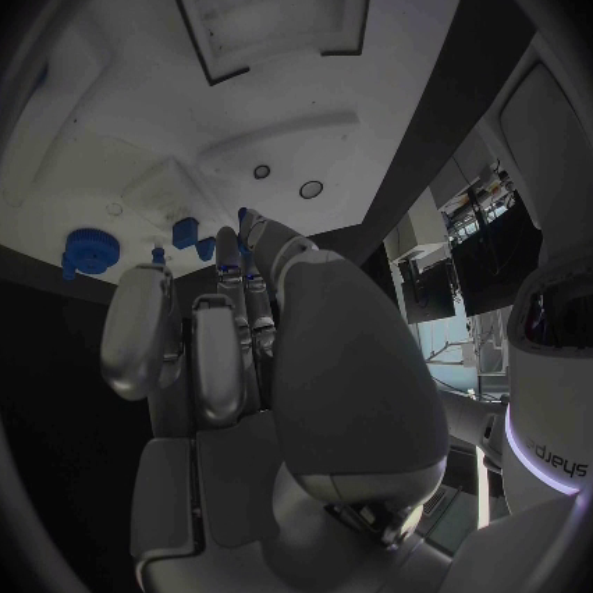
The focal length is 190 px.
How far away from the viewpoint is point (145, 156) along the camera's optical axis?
83 mm

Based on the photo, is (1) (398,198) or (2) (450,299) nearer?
(1) (398,198)

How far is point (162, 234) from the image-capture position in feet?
0.517

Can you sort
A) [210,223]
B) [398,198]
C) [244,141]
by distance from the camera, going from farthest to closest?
[398,198]
[210,223]
[244,141]

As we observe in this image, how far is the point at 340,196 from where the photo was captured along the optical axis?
0.186 meters

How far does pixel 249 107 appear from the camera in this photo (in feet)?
0.278

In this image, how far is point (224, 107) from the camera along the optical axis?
3.15 inches

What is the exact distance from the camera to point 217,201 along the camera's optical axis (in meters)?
0.142

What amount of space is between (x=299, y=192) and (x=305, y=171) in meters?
0.024

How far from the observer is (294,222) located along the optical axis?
21.1cm

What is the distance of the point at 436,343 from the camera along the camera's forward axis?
2733mm

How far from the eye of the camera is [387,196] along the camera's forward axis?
21.2 centimetres

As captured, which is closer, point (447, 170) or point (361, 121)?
point (361, 121)

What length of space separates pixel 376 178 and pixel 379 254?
1.317 m

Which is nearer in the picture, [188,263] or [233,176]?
[233,176]

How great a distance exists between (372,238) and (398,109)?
254 mm

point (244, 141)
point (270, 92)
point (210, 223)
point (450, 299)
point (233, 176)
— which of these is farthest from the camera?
point (450, 299)

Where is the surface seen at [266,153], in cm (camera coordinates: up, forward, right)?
(7.8, 11.3, -2.0)

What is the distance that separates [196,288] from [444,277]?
1616 millimetres

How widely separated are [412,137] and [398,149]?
0.65 inches

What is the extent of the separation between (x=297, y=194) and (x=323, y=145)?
0.169 ft

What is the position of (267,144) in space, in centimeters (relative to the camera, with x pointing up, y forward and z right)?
(8.0, 10.6, -1.8)

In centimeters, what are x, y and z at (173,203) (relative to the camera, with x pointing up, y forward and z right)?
(6.0, 12.4, -9.9)
